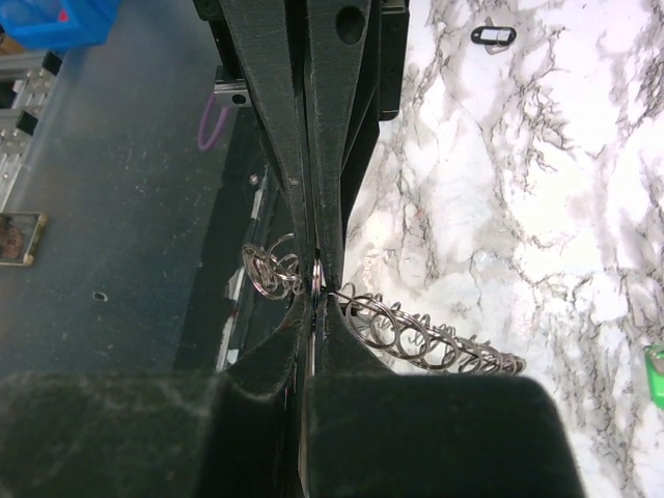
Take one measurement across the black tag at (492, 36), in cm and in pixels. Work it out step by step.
Physical size ≈ 4.8 cm
Endpoints: (471, 36), (516, 36)
Size in the image = 516 − 471 = 45 px
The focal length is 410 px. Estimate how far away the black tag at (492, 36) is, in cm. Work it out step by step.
Depth = focal length × physical size / size in the image = 410 × 4.8 / 45 = 43.7 cm
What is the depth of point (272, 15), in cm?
11.2
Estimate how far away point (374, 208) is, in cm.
43.4
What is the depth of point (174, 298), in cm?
47.3
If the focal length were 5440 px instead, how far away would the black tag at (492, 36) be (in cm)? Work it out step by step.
Depth = focal length × physical size / size in the image = 5440 × 4.8 / 45 = 580.3 cm
